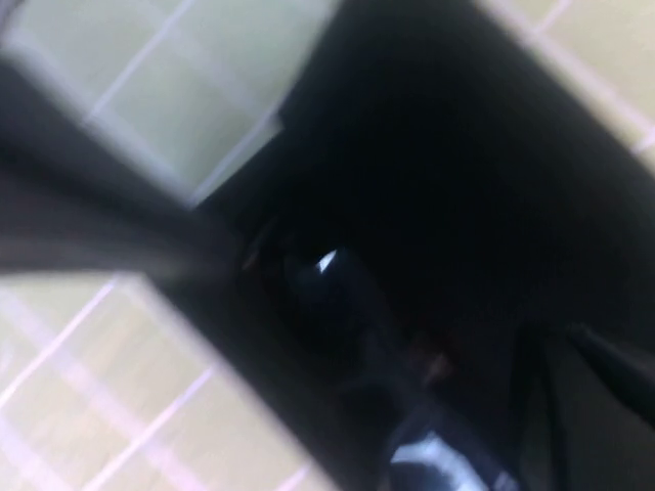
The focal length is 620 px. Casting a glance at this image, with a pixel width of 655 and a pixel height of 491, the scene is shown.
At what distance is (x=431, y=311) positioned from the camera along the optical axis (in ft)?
0.661

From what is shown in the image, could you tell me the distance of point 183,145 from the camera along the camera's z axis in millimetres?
225

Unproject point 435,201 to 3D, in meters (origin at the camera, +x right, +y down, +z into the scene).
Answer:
(0.037, -0.019, 0.206)

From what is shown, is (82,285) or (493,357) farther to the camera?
(82,285)

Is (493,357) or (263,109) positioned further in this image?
(263,109)

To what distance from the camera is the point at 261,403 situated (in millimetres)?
223

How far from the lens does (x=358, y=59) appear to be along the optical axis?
0.212 m

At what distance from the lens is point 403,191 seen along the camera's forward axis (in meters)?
0.208

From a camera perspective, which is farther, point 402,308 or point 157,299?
point 157,299

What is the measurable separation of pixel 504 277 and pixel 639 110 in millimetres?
67

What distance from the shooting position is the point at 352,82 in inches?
8.37

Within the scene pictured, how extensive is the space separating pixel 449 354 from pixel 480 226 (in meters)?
0.043

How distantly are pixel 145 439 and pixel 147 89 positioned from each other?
0.129 meters

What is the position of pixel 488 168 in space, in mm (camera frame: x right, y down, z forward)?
(54, -30, 205)

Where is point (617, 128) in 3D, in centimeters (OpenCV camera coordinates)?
(9.2, -4.1, 19.8)

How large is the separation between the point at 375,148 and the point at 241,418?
107 millimetres

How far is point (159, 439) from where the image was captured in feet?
0.752

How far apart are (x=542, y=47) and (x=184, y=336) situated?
0.156m

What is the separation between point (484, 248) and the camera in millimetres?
203

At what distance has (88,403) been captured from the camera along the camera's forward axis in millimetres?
233

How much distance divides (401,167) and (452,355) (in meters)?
0.065
